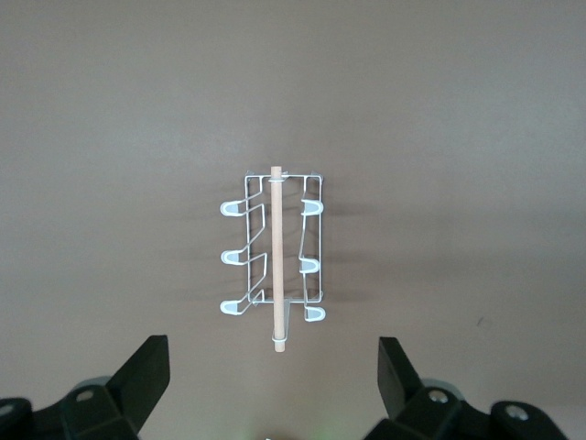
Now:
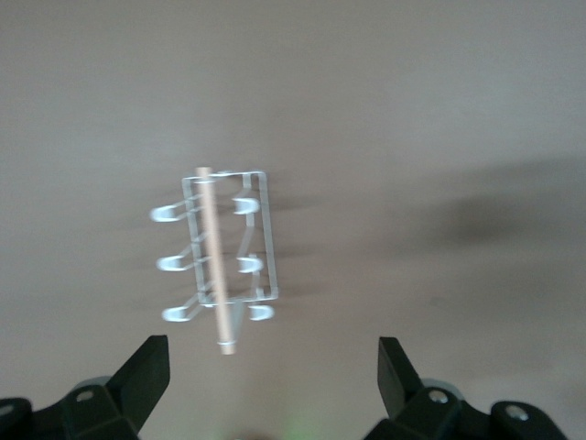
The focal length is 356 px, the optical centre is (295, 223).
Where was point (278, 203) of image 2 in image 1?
[333, 209]
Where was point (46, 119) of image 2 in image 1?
[123, 111]
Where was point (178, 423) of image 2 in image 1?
[213, 415]
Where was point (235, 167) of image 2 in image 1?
[295, 169]
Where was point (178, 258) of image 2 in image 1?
[238, 253]
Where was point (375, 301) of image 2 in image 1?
[421, 315]
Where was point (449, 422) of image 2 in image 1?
on the gripper
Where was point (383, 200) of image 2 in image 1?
[438, 214]
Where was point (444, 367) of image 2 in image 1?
[486, 390]
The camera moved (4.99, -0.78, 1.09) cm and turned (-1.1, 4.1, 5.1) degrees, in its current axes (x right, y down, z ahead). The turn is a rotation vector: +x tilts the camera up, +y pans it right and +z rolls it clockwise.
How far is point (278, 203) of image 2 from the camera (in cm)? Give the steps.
In image 1: (333, 209)
Lens distortion: small
With the camera's turn undone = (333, 209) rotated by (1.1, -4.1, -5.1) degrees = (306, 200)
Disparity in x = 306 − 278 = 28 px
Pixels from centre = 306 − 295 = 11 px
Depth = (focal length × move right − pixels from centre × move ahead) / disparity = (356 × 4.99 − 11 × 1.09) / 28 = (1776.44 − 11.99) / 28 = 1764.45 / 28 = 63.0 cm
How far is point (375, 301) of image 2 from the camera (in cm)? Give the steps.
In image 1: (421, 315)
Lens distortion: small
With the camera's turn undone = (421, 315) rotated by (1.1, -4.1, -5.1) degrees = (400, 296)
Disparity in x = 400 − 375 = 25 px
Pixels from centre = 400 − 295 = 105 px
Depth = (focal length × move right − pixels from centre × move ahead) / disparity = (356 × 4.99 − 105 × 1.09) / 25 = (1776.44 − 114.45) / 25 = 1661.99 / 25 = 66.5 cm
